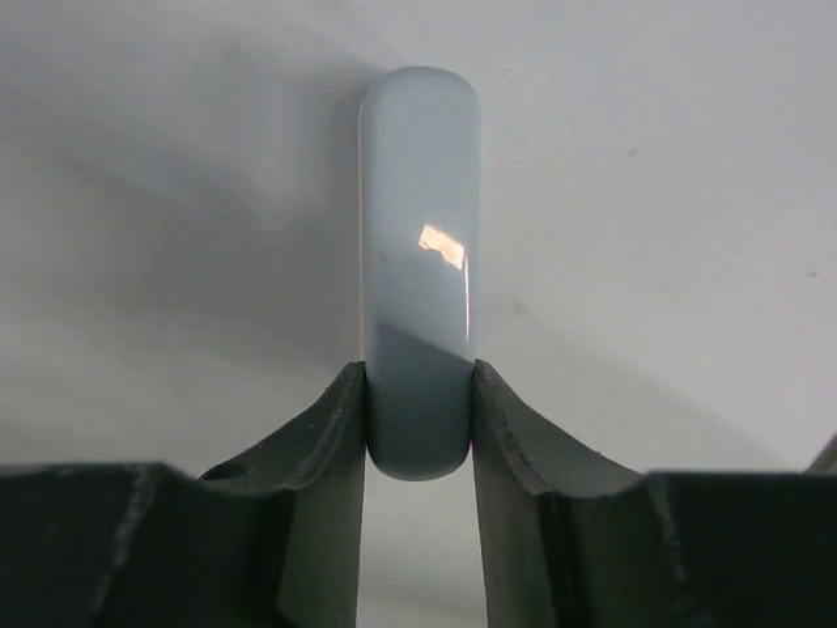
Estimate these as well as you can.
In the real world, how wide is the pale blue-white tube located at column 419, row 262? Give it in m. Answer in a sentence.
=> The physical width of the pale blue-white tube located at column 419, row 262 comes out to 0.03 m.
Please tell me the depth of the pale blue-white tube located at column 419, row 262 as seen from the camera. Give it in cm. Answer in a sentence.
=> The pale blue-white tube located at column 419, row 262 sits 13 cm from the camera.
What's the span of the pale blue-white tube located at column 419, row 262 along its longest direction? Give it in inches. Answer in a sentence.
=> Physically, the pale blue-white tube located at column 419, row 262 is about 4 in in length.
